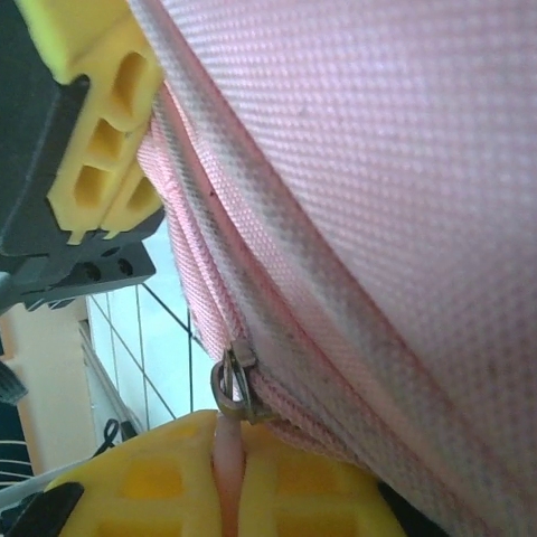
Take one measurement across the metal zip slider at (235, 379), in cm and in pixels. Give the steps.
Real size ≈ 1.4 cm
Opposite edges: (225, 350), (251, 423)
Apparent size = √((251 - 225)² + (423 - 350)²) = 77 px
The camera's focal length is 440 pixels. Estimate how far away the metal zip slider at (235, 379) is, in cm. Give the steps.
Distance from the camera = focal length × real size / apparent size = 440 × 1.4 / 77 = 8.0 cm
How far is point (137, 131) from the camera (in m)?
0.094
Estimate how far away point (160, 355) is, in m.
0.359
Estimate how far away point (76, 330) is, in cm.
68.3
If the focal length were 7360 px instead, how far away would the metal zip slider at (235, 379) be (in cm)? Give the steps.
Distance from the camera = focal length × real size / apparent size = 7360 × 1.4 / 77 = 133.8 cm
